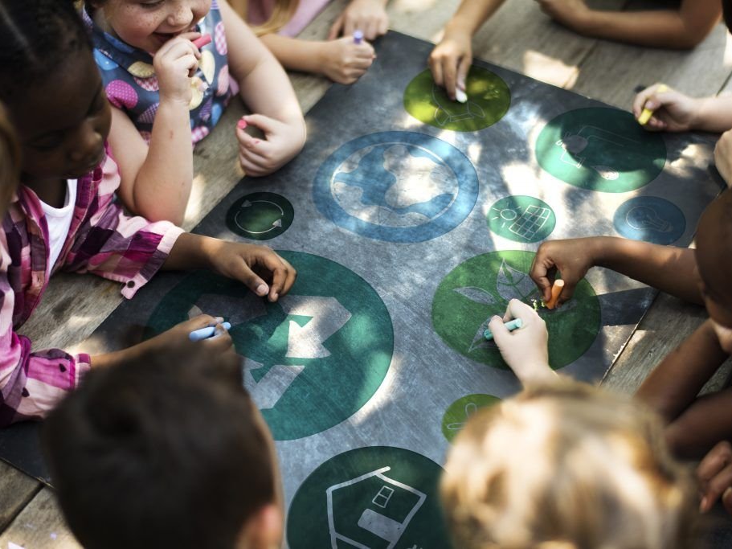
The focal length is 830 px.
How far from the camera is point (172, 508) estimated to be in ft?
2.47

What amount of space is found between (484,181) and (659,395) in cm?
58

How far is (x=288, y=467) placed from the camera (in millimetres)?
1290

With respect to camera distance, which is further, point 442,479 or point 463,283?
point 463,283

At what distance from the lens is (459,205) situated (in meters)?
1.63

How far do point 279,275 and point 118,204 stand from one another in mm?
374

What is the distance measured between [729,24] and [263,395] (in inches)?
37.8

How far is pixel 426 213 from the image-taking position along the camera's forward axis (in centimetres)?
162

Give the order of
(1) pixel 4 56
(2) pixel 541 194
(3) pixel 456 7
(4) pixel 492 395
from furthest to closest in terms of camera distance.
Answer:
(3) pixel 456 7 → (2) pixel 541 194 → (4) pixel 492 395 → (1) pixel 4 56

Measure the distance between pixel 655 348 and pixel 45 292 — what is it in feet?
3.62

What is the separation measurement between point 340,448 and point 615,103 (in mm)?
1026

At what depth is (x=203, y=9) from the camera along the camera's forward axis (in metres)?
1.55

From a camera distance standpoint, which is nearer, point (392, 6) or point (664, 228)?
point (664, 228)

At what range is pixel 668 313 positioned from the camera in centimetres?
148

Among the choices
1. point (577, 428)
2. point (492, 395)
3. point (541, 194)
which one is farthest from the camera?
point (541, 194)

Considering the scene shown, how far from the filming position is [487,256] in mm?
1552

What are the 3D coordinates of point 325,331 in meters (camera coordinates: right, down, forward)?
(-0.07, 0.10, 1.46)

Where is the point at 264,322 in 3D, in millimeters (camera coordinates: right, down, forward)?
(-180, 86, 1472)

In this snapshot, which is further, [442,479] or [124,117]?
[124,117]

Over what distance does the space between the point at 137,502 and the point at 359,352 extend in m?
0.71

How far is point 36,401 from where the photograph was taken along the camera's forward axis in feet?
4.31

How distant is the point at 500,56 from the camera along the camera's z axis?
1.94 meters

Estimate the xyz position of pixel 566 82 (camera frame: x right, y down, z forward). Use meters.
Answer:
(0.46, -0.44, 1.89)
